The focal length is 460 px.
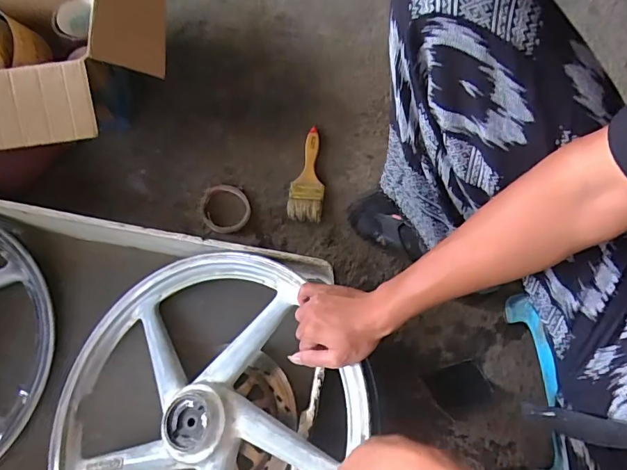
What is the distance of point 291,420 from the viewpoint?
0.606m

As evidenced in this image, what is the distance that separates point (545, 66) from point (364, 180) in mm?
458

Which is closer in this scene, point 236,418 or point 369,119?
point 236,418

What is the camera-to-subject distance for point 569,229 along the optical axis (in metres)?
0.360

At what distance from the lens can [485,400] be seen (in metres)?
0.663

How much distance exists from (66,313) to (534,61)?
0.745 meters

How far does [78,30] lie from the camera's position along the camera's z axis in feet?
2.849

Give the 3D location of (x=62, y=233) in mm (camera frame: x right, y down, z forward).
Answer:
(-399, -3, 729)

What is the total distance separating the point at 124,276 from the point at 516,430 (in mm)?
647

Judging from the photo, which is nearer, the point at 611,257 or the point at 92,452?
the point at 611,257

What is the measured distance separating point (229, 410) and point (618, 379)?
1.371ft

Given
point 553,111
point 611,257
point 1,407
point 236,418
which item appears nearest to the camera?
point 553,111

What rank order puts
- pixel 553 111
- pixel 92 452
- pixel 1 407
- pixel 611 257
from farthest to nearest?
pixel 1 407 → pixel 92 452 → pixel 611 257 → pixel 553 111

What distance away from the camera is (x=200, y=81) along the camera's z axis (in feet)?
2.684

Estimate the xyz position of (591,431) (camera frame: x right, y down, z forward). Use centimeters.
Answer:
(25.8, 18.2, 42.1)

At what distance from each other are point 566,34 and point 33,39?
832mm

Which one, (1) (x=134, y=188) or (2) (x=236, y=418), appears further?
(1) (x=134, y=188)

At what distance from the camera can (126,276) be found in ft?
2.479

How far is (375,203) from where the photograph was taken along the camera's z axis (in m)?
0.754

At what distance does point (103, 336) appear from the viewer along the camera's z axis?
2.205 ft

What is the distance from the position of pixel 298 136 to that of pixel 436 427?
1.750ft

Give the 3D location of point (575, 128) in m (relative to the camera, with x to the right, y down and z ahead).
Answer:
(0.218, -0.088, 0.377)

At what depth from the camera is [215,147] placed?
821 mm
